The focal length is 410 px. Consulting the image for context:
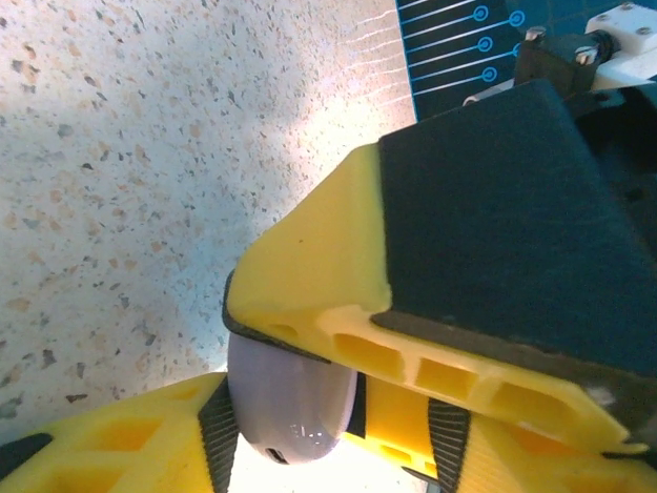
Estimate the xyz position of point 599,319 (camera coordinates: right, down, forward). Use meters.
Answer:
(0.029, 0.008, 0.044)

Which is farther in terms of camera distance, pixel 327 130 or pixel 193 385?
pixel 327 130

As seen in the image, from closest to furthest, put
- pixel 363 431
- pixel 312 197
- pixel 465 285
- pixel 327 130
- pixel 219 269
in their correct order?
pixel 465 285
pixel 312 197
pixel 363 431
pixel 219 269
pixel 327 130

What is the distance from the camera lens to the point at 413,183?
63 millimetres

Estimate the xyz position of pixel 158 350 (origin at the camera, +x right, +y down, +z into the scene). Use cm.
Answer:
(-4.2, 2.6, 10.1)

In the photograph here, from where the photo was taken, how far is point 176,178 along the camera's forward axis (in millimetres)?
114

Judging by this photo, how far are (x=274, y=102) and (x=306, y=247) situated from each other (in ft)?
0.395

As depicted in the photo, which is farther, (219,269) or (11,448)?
(219,269)

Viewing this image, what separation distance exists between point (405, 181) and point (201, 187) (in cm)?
7.8

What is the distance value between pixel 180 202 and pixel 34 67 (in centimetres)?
4.4

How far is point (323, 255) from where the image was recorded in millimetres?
64

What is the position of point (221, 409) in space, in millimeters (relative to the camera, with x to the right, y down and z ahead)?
(-22, 33, 82)

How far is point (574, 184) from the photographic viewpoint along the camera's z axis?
2.19 inches

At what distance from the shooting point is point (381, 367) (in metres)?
0.067

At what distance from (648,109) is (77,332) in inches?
4.73

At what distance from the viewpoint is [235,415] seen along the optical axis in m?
0.086

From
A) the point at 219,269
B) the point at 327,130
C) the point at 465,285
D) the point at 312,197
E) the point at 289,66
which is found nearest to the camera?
the point at 465,285

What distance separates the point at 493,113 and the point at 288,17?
16.0 cm

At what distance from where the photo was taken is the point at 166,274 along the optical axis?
0.106 m

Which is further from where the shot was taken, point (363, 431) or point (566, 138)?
point (363, 431)

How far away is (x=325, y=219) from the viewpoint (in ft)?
0.227

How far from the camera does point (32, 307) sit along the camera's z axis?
75mm

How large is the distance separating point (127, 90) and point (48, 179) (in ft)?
0.109
